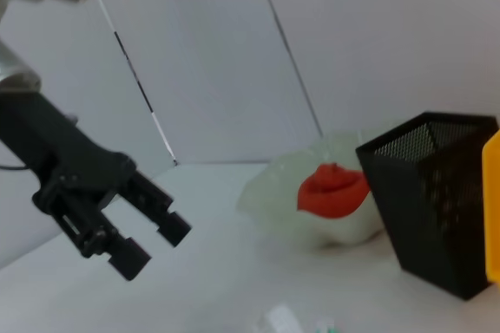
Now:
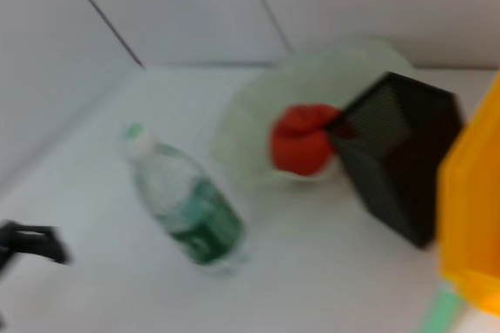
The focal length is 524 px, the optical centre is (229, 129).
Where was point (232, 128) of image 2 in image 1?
[257, 187]
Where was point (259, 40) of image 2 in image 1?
[297, 131]
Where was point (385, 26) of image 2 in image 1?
[424, 111]
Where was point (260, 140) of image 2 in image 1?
[284, 202]
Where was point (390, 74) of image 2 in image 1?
[427, 113]
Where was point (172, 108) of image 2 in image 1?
[198, 192]
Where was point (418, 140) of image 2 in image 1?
[453, 151]
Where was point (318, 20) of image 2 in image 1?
[357, 106]
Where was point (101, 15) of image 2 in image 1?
[151, 106]
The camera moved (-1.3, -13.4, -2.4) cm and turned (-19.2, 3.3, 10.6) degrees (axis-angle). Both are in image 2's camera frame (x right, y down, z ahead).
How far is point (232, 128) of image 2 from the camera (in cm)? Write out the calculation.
In image 1: (257, 187)
Lens distortion: small
With the camera's turn undone = (257, 187) rotated by (19.2, -3.3, -10.6) degrees = (221, 7)
Disparity in y = 7 - 128 = -121 px
Pixels from centre = 7 - 129 = -122 px
Depth = (focal length * move down - pixels from centre * move ahead) / disparity = (524 * (-13.4) - (-122) * (-2.4)) / (-121) = (-7021.6 - 292.8) / (-121) = -7314.4 / (-121) = 60.4 cm
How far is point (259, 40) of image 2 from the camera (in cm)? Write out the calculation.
In image 1: (297, 131)
Lens distortion: small
With the camera's turn undone = (297, 131) rotated by (19.2, -3.3, -10.6) degrees = (252, -60)
Disparity in y = -60 - 40 = -100 px
Pixels from centre = -60 - 129 = -189 px
Depth = (focal length * move down - pixels from centre * move ahead) / disparity = (524 * (-13.4) - (-189) * (-2.4)) / (-100) = (-7021.6 - 453.6) / (-100) = -7475.2 / (-100) = 74.8 cm
